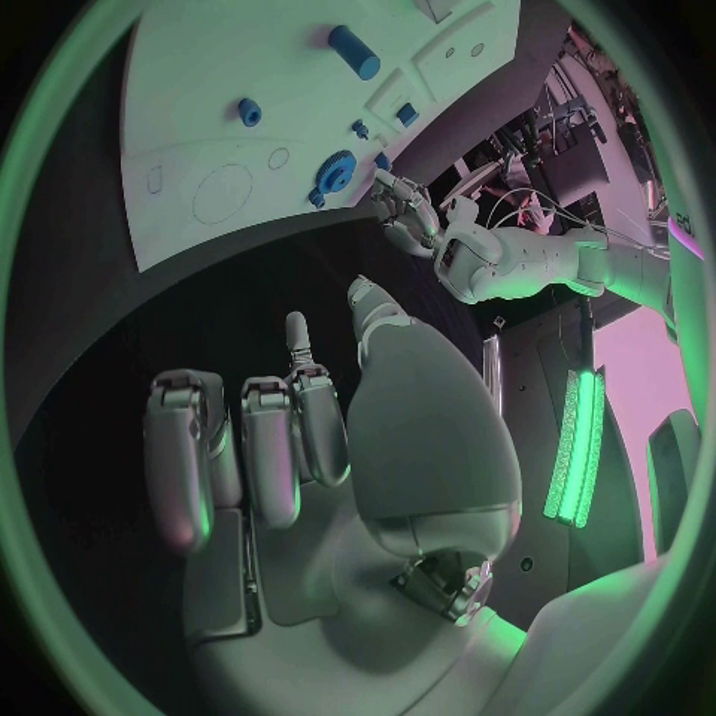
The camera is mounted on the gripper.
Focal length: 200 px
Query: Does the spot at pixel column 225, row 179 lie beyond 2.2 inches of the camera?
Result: yes
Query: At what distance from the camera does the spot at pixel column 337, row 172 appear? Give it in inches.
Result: It's roughly 8.6 inches from the lens.
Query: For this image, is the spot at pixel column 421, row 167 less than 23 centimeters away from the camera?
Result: no
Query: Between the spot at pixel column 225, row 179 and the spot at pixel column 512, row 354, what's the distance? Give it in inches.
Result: I get 126.9 inches.
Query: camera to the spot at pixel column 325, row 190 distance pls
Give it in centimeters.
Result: I'd say 24.2 centimeters.
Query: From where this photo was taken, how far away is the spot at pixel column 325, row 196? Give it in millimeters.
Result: 284 millimeters.
